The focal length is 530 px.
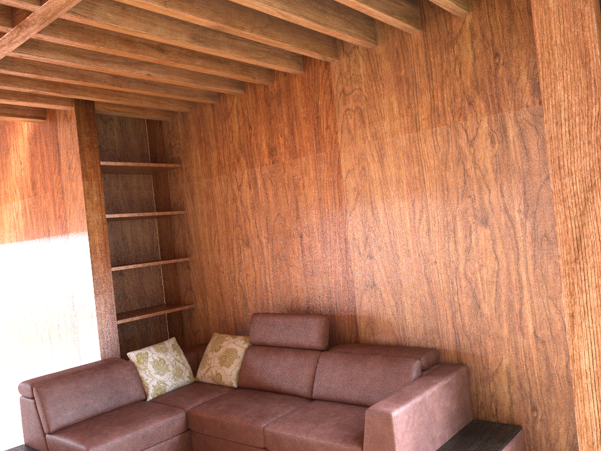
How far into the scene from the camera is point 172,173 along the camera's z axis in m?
4.42

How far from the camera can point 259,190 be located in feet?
12.4

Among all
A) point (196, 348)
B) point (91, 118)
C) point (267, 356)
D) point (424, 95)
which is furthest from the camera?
point (196, 348)

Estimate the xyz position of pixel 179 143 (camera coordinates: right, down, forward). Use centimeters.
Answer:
(-98, -67, 434)

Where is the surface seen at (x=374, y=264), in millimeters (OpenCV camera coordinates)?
(445, 231, 3186)

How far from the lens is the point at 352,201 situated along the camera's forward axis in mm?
3264

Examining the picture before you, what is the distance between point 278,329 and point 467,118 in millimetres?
1710

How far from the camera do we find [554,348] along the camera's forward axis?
255 centimetres

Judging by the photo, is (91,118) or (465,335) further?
(91,118)

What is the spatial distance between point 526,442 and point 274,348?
60.0 inches

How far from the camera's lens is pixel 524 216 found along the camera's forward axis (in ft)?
8.54

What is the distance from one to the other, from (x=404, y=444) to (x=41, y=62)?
276cm

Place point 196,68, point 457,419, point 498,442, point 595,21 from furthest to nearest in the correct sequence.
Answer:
point 196,68 > point 457,419 > point 498,442 > point 595,21

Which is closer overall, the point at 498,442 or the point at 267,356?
the point at 498,442

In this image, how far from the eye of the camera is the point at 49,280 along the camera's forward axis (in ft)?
13.5

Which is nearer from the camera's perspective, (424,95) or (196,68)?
(424,95)

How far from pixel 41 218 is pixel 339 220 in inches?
93.2

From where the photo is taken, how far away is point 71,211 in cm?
383

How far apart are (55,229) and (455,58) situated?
3035 mm

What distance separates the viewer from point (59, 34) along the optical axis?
254 centimetres

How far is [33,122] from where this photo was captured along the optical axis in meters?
4.02

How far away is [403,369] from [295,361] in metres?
0.74

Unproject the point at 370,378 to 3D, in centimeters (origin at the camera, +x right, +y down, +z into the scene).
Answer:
(37, 82, 284)
